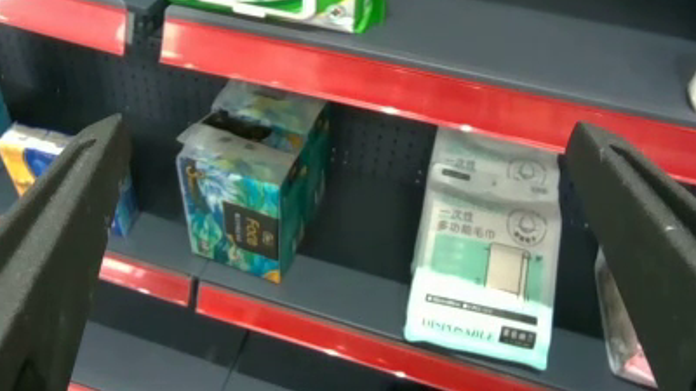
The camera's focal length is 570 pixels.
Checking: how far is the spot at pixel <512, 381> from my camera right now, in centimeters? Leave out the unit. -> 69.5
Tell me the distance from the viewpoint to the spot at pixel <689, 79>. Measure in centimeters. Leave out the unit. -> 47.5
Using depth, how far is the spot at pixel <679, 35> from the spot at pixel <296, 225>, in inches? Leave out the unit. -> 18.0
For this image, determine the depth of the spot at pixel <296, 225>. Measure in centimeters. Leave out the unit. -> 73.9
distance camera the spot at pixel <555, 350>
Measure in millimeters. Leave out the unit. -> 739
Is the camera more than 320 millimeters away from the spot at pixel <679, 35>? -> yes
